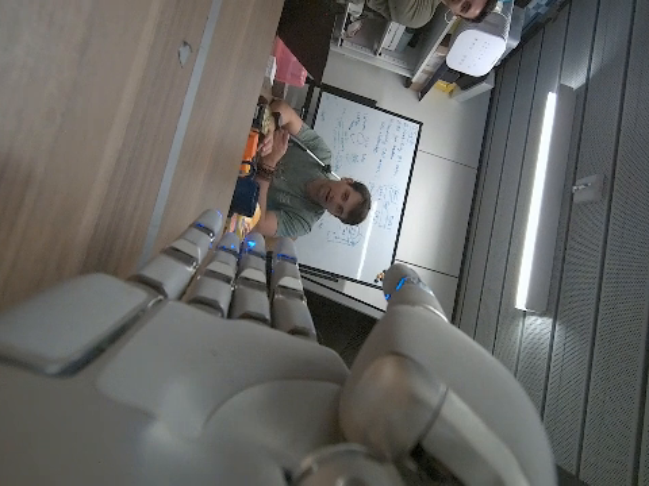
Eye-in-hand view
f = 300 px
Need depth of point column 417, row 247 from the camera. 245.7cm
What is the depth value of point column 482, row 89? 258.9cm
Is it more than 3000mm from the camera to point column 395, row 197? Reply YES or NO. NO
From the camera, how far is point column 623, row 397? 124.3cm
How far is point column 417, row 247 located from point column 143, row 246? 239.4cm
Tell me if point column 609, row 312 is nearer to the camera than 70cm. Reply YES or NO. NO
